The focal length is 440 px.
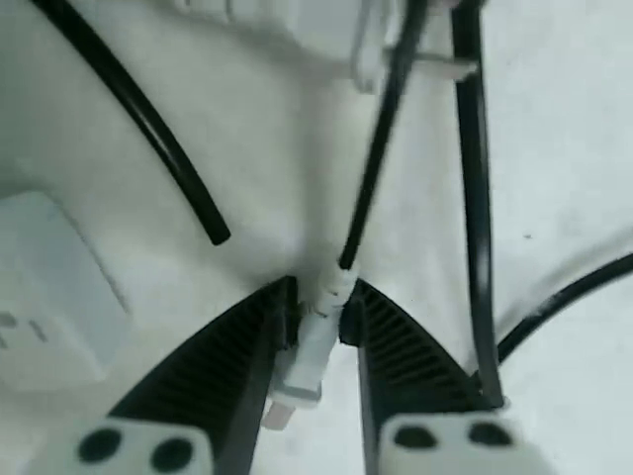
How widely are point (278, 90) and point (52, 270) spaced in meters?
0.067

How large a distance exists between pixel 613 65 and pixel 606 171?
2.3cm

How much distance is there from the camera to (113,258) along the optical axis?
0.116m

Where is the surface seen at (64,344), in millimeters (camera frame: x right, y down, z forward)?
(-62, 26, 107)

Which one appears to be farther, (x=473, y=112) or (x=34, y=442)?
(x=34, y=442)

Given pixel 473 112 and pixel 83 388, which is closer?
pixel 473 112

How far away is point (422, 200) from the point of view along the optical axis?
0.103m

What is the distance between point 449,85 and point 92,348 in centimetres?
10.3

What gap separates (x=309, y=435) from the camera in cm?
15.3

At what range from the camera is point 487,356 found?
0.376 feet

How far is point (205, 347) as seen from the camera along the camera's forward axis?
0.325 feet

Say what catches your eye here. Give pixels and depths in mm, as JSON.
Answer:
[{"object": "white two-prong plug", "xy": [308, 359], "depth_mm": 122}, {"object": "table", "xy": [574, 148], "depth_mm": 95}, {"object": "outlet socket", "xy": [45, 298], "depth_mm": 101}]

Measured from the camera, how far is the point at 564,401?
13.8 centimetres

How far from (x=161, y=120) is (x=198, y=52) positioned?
0.017m

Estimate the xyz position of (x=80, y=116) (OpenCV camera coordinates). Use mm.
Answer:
(-52, -26, 96)

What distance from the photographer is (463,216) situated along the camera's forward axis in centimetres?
10.5

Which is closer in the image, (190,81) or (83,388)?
(190,81)

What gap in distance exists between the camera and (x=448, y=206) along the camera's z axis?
104 millimetres
